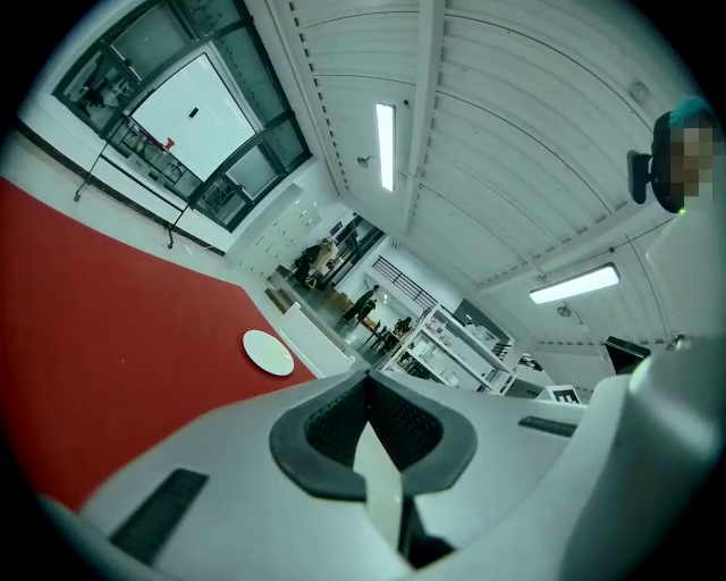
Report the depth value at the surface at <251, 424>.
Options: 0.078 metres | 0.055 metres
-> 0.055 metres
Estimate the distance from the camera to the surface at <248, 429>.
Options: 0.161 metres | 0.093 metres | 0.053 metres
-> 0.053 metres
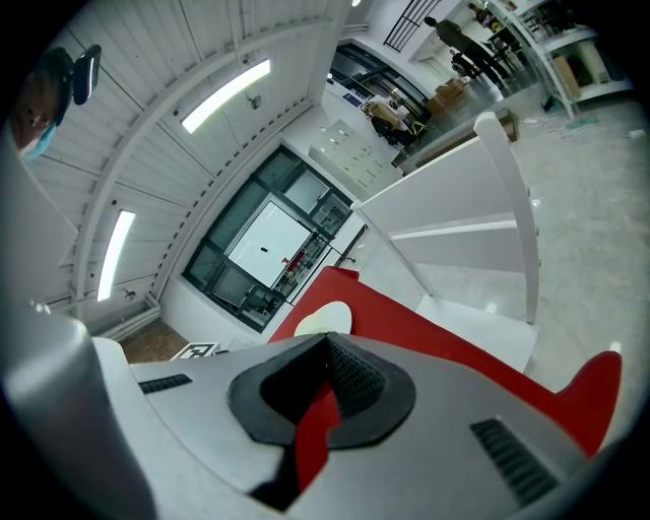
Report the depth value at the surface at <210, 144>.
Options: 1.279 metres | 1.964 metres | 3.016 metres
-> 1.279 metres
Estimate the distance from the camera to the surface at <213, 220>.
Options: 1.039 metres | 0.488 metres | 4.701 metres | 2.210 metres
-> 2.210 metres
